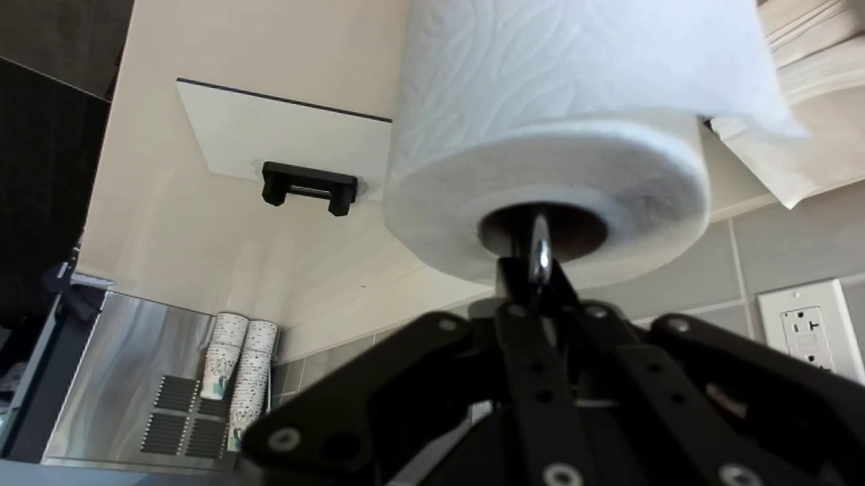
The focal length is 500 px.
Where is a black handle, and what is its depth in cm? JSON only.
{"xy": [310, 182], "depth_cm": 73.1}
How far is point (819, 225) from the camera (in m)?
0.483
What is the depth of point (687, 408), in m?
0.085
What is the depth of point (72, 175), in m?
2.495
